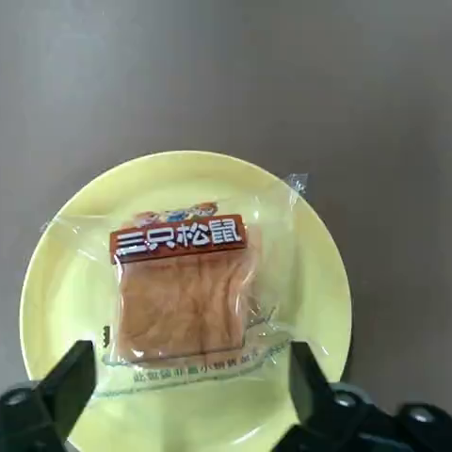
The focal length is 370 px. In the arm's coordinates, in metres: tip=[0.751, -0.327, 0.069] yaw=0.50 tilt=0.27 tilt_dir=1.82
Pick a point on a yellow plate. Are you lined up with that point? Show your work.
Yellow plate: pixel (234, 414)
Spot straight below the gripper: (194, 344)
Error right in the image ≈ 0.023 m
Error up in the image ≈ -0.049 m
Image right, in the arm's axes = (cos(yaw), sin(yaw)) = (cos(0.50), sin(0.50)) = (0.878, 0.479)
Image up, in the arm's axes = (-sin(yaw), cos(yaw)) = (-0.479, 0.878)
Move = error right × image right + error up × image up = 0.023 × (0.878, 0.479) + (-0.049) × (-0.479, 0.878) = (0.044, -0.032) m
Goal = tip + move = (0.751, -0.327) + (0.044, -0.032) = (0.795, -0.359) m
Distance to move = √(0.044² + (-0.032)²) = 0.054 m
Lined up (within 0.02 m)? 0.054 ≥ 0.02, so no
